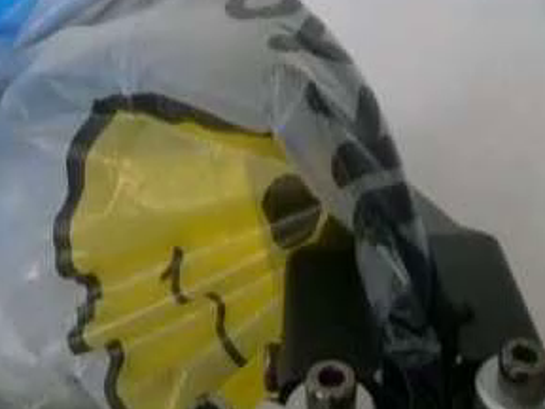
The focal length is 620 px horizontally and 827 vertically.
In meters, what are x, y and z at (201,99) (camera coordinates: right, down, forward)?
(-0.014, -0.015, 0.121)

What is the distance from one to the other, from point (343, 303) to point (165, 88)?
4.9 centimetres

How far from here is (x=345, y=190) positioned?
105 mm

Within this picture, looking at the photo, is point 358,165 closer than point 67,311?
Yes

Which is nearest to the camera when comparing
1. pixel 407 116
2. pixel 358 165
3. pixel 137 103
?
pixel 358 165

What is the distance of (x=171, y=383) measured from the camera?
0.428 ft

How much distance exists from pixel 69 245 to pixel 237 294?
3.7cm

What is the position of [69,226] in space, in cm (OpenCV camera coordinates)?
(-4.2, 0.3, 13.1)

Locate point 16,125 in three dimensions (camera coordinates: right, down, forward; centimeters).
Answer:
(-5.6, -1.3, 13.8)

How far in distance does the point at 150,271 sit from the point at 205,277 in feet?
0.038

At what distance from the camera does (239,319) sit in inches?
4.92

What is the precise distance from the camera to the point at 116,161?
12.7 cm

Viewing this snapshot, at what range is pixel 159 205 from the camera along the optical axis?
125mm

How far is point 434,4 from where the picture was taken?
0.316 metres

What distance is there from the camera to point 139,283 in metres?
0.128

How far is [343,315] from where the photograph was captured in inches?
4.08

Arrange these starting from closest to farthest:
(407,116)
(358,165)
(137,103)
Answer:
(358,165) < (137,103) < (407,116)

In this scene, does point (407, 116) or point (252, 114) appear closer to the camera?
point (252, 114)

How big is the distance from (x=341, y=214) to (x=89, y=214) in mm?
55

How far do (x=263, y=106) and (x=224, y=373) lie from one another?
4.3cm

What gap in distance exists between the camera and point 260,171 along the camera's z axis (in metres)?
0.119

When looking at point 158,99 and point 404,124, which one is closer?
point 158,99
